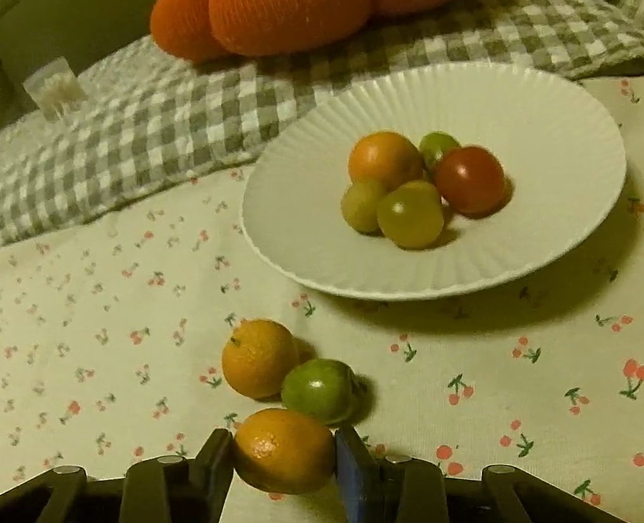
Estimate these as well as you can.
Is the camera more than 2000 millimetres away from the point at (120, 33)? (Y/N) N
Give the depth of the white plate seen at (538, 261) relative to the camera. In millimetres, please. 164 millimetres
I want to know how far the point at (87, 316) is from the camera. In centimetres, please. 31.5 centimetres
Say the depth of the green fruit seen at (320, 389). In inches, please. 7.2 inches
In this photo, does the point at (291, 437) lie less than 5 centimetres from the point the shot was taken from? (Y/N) N
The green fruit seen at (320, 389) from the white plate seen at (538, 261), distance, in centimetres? 9.8 centimetres
